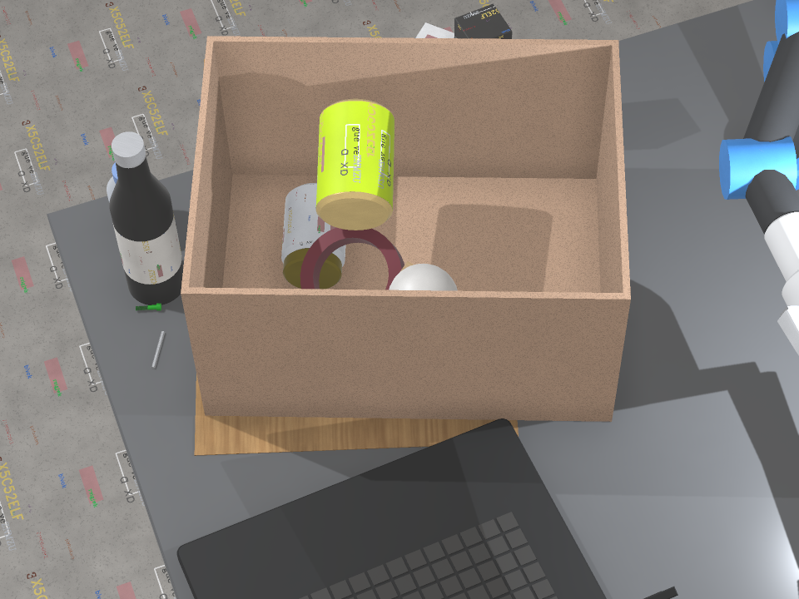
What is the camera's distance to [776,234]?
5.842 ft

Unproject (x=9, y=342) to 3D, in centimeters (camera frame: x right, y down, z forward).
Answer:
(-57.8, 6.4, 289.7)

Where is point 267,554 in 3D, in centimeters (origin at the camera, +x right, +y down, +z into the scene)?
(-12.3, 23.9, 182.8)

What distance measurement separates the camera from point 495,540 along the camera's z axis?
183.2 cm

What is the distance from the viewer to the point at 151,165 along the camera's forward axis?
120.94 inches

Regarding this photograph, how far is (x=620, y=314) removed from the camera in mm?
1751

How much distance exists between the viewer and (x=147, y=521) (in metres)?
2.733

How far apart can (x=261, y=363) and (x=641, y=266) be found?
16.88 inches

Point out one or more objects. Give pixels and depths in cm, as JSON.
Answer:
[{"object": "can", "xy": [355, 165], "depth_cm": 186.4}]

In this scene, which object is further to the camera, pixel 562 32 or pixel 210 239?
pixel 562 32

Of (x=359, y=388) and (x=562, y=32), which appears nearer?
(x=359, y=388)

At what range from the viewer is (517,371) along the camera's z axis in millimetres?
1839

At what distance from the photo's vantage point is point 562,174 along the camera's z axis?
2.066m

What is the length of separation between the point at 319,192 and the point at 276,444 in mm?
250

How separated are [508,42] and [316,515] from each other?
49.1cm

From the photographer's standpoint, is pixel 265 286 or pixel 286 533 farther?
pixel 265 286

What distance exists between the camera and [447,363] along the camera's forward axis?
183.1 cm

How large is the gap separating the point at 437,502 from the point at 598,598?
0.179m
